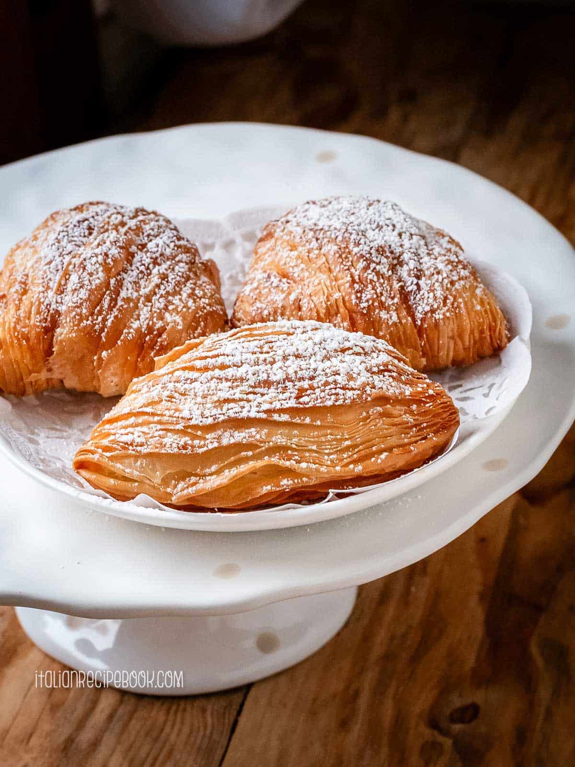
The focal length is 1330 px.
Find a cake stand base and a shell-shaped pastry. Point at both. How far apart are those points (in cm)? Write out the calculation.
Cake stand base: pixel (186, 646), depth ~ 47.3 cm
Shell-shaped pastry: pixel (267, 419), depth ~ 37.9 cm
Gap in the image plane ~ 8.8 cm
Depth gap = 47.3 - 37.9 = 9.4 cm
Straight-line distance = sqrt(gap in the image plane**2 + depth gap**2) = sqrt(8.8**2 + 9.4**2) = 12.9 cm
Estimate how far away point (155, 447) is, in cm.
37.7
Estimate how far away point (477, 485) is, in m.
0.389
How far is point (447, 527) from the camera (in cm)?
37.5
